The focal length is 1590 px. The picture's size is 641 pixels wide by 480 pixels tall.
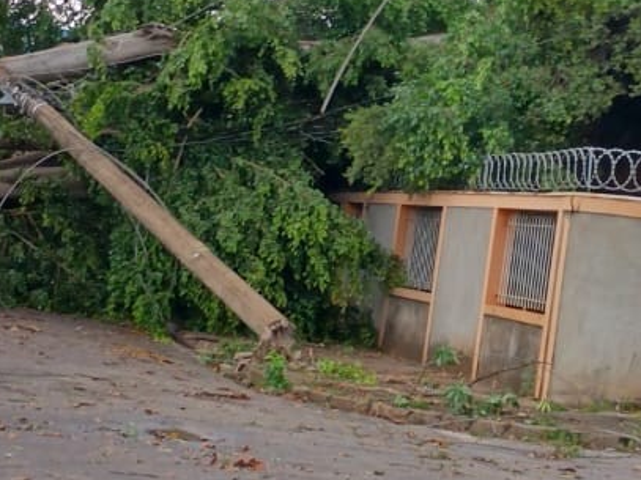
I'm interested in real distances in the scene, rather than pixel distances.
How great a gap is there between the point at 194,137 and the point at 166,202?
84 cm

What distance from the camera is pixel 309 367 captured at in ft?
46.8

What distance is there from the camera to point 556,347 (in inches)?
487

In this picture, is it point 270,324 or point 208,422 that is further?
point 270,324

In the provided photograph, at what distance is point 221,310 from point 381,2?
384 centimetres

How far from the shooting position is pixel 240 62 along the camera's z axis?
1764 cm

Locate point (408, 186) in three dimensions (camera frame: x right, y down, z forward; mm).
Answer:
(896, -542, 16071)

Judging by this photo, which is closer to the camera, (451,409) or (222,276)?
(451,409)

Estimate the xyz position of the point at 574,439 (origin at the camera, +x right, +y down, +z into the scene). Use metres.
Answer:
(1.78, 1.40, 11.10)

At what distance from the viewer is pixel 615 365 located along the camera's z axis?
40.0 ft

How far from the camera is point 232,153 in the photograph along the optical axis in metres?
17.8

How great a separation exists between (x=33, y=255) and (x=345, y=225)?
14.4 ft

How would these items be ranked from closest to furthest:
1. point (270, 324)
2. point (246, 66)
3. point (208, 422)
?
point (208, 422) < point (270, 324) < point (246, 66)

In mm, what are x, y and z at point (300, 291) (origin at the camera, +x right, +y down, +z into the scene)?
(-210, 556, 17296)

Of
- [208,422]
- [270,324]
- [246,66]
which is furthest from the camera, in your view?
[246,66]

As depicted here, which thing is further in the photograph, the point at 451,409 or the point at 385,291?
the point at 385,291

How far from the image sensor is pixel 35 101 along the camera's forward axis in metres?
17.3

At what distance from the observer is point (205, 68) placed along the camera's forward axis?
17.0 meters

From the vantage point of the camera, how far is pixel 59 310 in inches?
753

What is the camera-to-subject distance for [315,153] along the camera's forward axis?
61.0 ft

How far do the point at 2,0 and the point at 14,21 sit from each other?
0.44 m

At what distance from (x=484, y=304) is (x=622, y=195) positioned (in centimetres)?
210

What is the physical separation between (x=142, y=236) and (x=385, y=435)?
728cm
